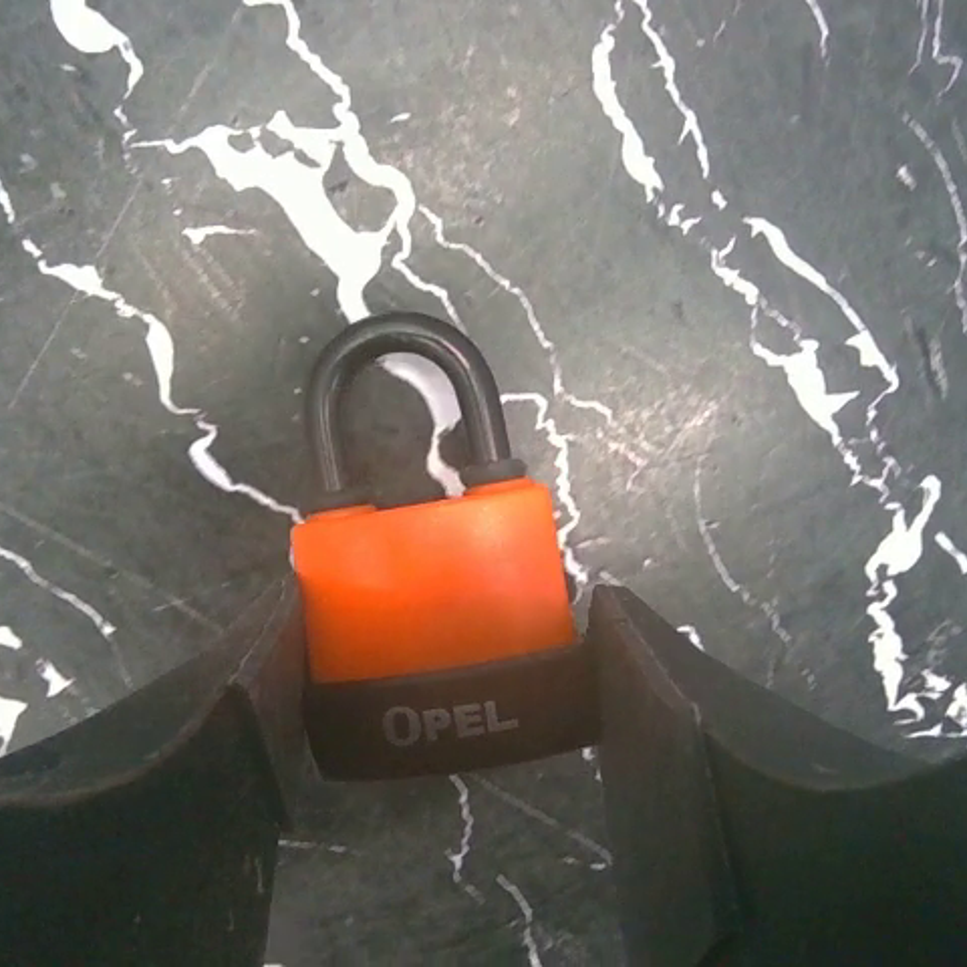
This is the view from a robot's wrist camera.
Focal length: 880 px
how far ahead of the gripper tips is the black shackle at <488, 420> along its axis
2.0cm from the fingertips.
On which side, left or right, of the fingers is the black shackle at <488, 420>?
I'm going with right.
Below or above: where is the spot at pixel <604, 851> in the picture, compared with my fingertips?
The spot at pixel <604, 851> appears below the fingertips in the picture.
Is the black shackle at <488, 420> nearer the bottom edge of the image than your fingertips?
No.
